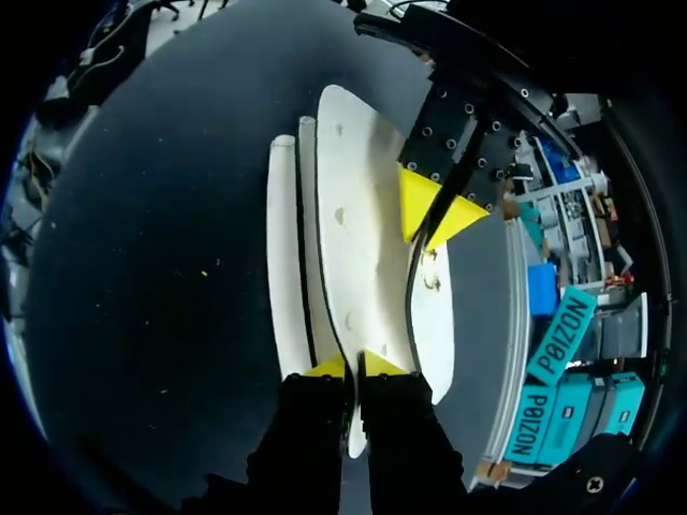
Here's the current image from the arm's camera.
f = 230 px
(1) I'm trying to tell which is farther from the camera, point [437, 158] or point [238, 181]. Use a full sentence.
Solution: Between point [437, 158] and point [238, 181], the object deeper in the scene is point [238, 181].
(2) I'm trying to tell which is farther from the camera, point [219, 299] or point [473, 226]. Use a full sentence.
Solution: Between point [219, 299] and point [473, 226], the object deeper in the scene is point [473, 226].
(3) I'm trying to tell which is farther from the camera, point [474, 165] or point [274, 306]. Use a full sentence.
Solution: Between point [474, 165] and point [274, 306], the object deeper in the scene is point [274, 306].
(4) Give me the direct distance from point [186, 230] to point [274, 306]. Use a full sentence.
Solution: The straight-line distance between point [186, 230] and point [274, 306] is 7 centimetres.
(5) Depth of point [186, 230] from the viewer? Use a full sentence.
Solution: Relative to the camera, point [186, 230] sits at a depth of 10 centimetres.
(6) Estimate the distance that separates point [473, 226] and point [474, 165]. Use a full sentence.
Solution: The real-world distance between point [473, 226] and point [474, 165] is approximately 28 centimetres.
